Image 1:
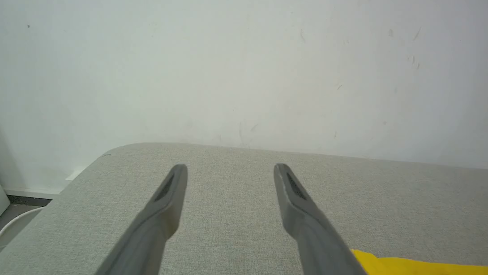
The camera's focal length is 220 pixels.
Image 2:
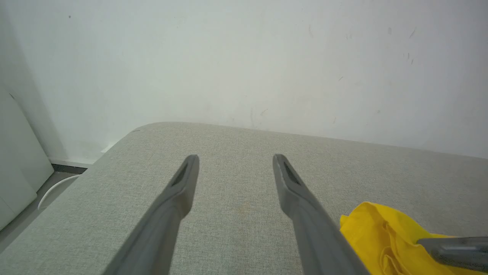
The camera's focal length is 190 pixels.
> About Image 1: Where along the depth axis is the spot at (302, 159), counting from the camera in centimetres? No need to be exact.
Depth: 42 cm.
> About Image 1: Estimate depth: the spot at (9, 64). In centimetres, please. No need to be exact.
Roughly 50 cm from the viewpoint.
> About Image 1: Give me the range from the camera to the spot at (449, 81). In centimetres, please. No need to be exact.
The spot at (449, 81) sits about 56 cm away.
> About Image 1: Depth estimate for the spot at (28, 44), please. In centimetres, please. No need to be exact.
That's 48 cm.
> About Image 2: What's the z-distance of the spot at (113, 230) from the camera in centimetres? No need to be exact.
Around 21 cm.
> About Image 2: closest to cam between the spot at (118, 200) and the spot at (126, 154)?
The spot at (118, 200), it seems.
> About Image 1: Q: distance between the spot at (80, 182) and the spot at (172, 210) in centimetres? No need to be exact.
My estimate is 35 cm.
